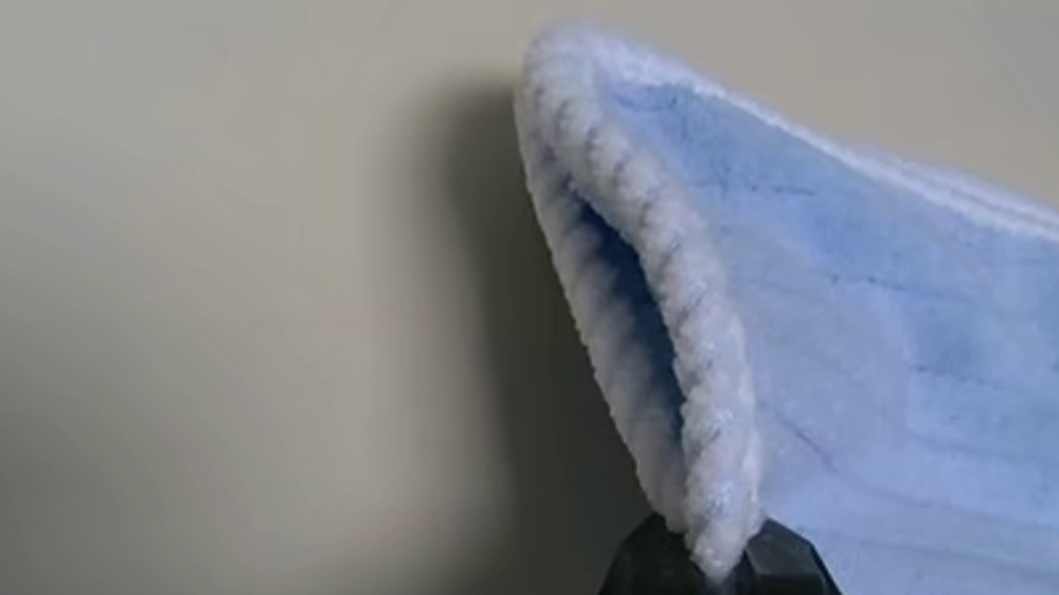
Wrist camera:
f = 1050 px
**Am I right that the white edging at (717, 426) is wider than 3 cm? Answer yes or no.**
no

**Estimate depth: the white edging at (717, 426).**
approx. 111 mm

